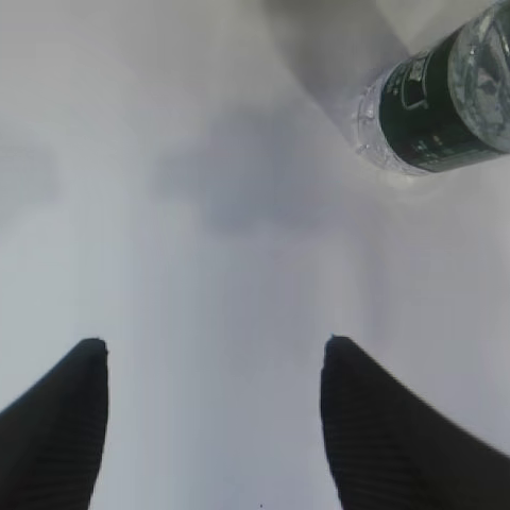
Where is the bottle near (464,103) left-right relative to the gripper fingers, and how far? A rough figure will do. Don't use digits.

ninety millimetres right

With 150 millimetres more along my pointing direction, would I still be short of the bottle near (464,103)? Write 1 for yes and 0 for no.

0

How big a vertical shift, in the gripper's own frame, aims the gripper at the bottle near (464,103)? A rough figure will do. Don't use digits.

fifty millimetres up

